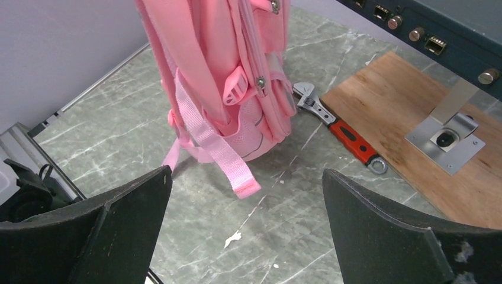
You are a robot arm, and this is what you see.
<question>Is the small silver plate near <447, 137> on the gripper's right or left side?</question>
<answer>Right, no doubt.</answer>
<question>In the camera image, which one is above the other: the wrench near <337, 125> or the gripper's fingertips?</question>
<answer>The wrench near <337, 125> appears above the gripper's fingertips in the camera image.</answer>
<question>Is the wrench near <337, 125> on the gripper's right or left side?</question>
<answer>Right, no doubt.</answer>
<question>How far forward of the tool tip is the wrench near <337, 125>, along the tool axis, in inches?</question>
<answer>10.7 in in the pointing direction.</answer>
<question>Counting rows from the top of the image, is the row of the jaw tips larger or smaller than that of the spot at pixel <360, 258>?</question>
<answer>The row number is smaller for the jaw tips.</answer>
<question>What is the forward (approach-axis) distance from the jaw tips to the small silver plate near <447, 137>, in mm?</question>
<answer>Something like 201 mm.</answer>
